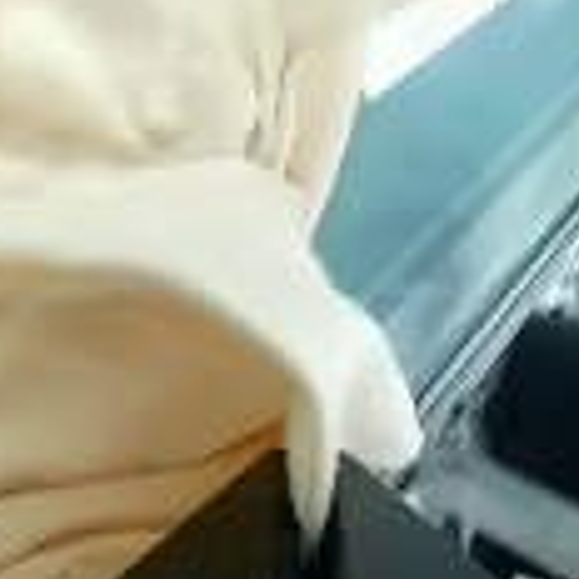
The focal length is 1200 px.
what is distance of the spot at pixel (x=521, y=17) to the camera ~0.573 m.
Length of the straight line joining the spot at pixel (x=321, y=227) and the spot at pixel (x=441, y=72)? ~0.110 m.
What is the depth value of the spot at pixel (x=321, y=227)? ~0.437 m.
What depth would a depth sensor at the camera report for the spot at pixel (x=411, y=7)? ~0.465 m.
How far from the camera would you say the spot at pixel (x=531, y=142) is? ~0.609 m.
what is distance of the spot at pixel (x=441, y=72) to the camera ~0.504 m.
